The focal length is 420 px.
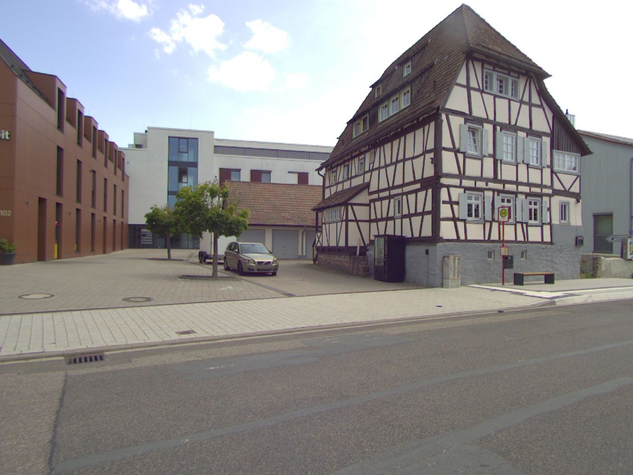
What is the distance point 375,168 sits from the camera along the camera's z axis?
67.0 ft

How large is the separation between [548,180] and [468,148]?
5596mm

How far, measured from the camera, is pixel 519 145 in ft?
61.1

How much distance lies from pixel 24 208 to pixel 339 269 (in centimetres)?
1440

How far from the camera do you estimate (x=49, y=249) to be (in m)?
20.5

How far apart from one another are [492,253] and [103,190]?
28558 millimetres

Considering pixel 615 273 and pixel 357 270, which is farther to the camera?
pixel 615 273

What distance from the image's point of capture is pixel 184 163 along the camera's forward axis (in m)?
45.3

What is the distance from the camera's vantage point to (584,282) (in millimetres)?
16687

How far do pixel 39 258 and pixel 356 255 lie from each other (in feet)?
44.3

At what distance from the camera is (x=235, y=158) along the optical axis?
44977mm

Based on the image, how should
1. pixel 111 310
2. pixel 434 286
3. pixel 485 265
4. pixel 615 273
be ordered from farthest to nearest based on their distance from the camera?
1. pixel 615 273
2. pixel 485 265
3. pixel 434 286
4. pixel 111 310

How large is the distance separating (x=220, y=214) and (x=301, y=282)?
154 inches

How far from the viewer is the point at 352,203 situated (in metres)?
21.1

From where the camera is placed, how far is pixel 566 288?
1459 centimetres

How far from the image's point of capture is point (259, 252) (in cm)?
1829

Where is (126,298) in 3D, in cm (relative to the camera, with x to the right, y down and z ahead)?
(-465, 143, 994)

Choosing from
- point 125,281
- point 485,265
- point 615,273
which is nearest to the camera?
point 125,281

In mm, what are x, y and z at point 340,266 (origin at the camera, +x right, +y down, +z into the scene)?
(1198, 1422, 21590)

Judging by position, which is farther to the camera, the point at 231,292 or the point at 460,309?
the point at 231,292

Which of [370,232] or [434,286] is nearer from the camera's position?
[434,286]

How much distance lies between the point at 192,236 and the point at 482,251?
33.3 metres

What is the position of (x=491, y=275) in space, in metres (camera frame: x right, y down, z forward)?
(7.37, 1.56, 17.87)
